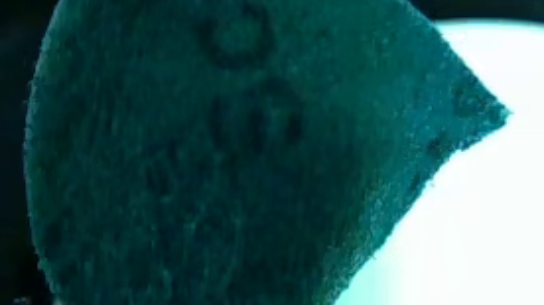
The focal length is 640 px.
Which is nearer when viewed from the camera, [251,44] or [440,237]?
[251,44]

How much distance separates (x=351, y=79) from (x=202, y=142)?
1.9 centimetres

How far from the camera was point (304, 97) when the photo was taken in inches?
2.92

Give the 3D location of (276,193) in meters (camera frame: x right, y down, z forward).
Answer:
(0.000, 0.005, 0.072)

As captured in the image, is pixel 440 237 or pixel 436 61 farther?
pixel 440 237

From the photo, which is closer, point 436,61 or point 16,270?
point 436,61

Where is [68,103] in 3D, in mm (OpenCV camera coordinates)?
(-24, -6, 74)

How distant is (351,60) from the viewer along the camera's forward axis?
0.077 meters

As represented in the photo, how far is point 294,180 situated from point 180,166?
0.043 feet

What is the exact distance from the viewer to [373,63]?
7.8 centimetres

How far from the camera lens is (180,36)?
74 millimetres

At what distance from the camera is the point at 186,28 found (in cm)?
7.4

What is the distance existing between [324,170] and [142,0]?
0.095 ft

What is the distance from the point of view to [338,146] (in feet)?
0.243

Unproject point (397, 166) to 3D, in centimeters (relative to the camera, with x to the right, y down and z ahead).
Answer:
(1.5, 0.2, 7.7)

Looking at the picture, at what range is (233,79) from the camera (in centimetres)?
7.3

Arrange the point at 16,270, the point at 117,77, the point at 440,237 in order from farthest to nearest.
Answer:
the point at 440,237 → the point at 16,270 → the point at 117,77

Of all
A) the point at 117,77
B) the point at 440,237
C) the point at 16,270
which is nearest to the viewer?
the point at 117,77

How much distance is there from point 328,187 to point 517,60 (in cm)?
8.4

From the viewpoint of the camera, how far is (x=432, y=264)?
0.455 feet

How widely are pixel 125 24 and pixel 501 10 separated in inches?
4.38

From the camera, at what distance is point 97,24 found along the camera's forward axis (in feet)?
0.244
